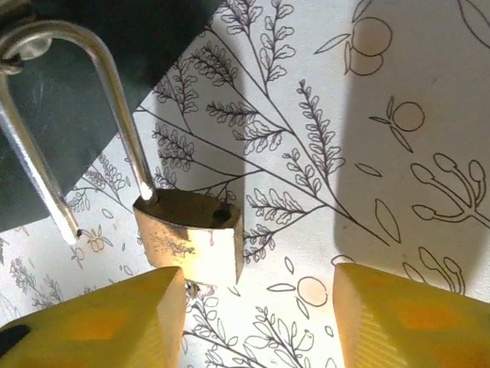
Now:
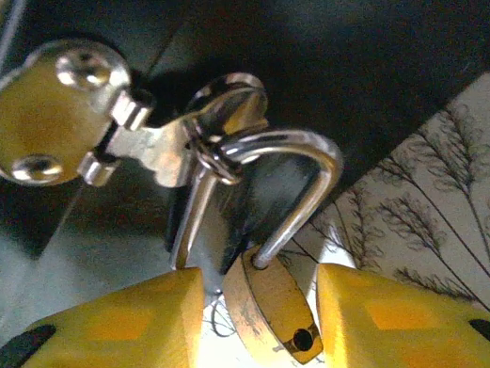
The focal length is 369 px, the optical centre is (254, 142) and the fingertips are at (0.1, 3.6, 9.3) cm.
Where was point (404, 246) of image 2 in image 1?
[211, 84]
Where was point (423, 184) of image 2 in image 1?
[219, 31]
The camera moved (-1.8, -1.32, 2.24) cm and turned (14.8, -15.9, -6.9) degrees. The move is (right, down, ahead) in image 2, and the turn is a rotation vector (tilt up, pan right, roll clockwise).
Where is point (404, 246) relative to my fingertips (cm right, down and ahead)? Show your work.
Same point in image 1: (211, 84)
Lens distortion: small
Corrected for the turn = (211, 84) rotated by (-14.8, 15.9, 6.9) degrees = (316, 182)
Disparity in x = 316 - 404 = -88 px
Pixels from centre = 316 - 254 = 62 px
Depth = (focal length * move right - pixels from centre * move ahead) / disparity = (369 * (-1.8) - 62 * 2.24) / (-88) = (-664.2 - 138.88) / (-88) = -803.08 / (-88) = 9.1 cm
Right of the camera = (x - centre x) * depth / focal length = (404 - 254) * 9.1 / 369 = 3.7 cm
Down from the camera = (y - centre y) * depth / focal length = (246 - 142) * 9.1 / 369 = 2.6 cm
Offset = (right, down, depth) - fingertips = (3.7, 2.6, 9.1) - (0.1, 3.6, 9.3) = (3.6, -1.0, -0.2) cm
Is that point where the fingertips would close? maybe
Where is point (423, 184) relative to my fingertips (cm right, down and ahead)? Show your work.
Same point in image 1: (219, 31)
Lens distortion: small
Corrected for the turn = (219, 31) rotated by (-14.8, 15.9, 6.9) degrees = (330, 132)
Disparity in x = 330 - 423 = -93 px
Pixels from centre = 330 - 254 = 76 px
Depth = (focal length * move right - pixels from centre * move ahead) / disparity = (369 * (-1.8) - 76 * 2.24) / (-93) = (-664.2 - 170.24) / (-93) = -834.44 / (-93) = 9.0 cm
Right of the camera = (x - centre x) * depth / focal length = (423 - 254) * 9.0 / 369 = 4.1 cm
Down from the camera = (y - centre y) * depth / focal length = (184 - 142) * 9.0 / 369 = 1.0 cm
Offset = (right, down, depth) - fingertips = (4.1, 1.0, 9.0) - (0.1, 3.6, 9.3) = (4.0, -2.6, -0.3) cm
Is that point where the fingertips would close? no
